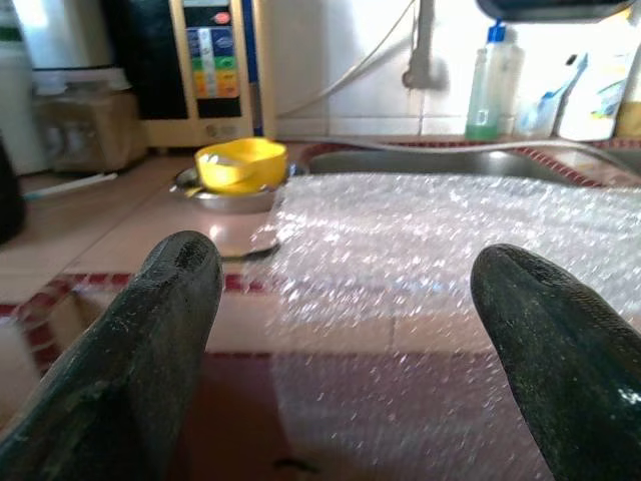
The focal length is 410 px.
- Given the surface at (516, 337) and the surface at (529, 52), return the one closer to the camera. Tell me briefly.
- the surface at (516, 337)
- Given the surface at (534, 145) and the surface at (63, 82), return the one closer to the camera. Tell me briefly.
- the surface at (63, 82)
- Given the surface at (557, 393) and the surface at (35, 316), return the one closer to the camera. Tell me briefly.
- the surface at (557, 393)
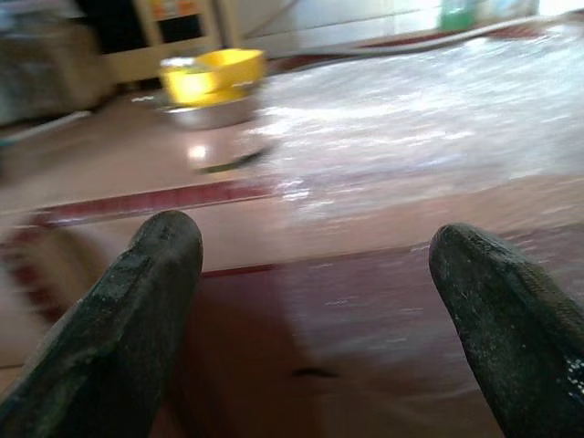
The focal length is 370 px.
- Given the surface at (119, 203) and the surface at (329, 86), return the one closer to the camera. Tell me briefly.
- the surface at (119, 203)
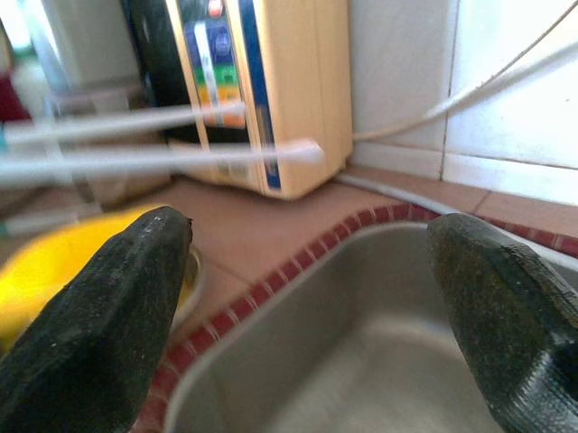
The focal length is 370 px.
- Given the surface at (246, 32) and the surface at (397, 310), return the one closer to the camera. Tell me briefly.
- the surface at (246, 32)
